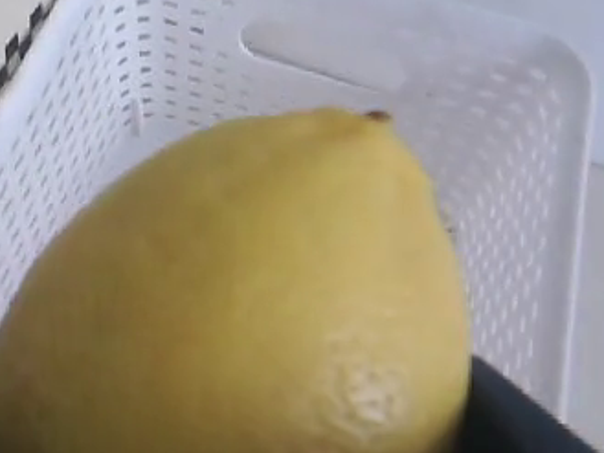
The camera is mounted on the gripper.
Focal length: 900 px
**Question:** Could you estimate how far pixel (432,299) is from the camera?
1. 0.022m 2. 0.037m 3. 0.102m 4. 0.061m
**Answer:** 3.

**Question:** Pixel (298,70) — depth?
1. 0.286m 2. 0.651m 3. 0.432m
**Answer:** 1.

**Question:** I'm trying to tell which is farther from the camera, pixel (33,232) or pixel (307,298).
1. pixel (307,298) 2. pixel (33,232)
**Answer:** 2.

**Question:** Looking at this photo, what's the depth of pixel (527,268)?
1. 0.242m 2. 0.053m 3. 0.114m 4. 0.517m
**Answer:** 1.

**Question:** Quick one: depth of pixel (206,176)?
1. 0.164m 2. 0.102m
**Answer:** 2.

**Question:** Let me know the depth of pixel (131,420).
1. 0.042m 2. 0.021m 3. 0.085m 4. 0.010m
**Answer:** 3.

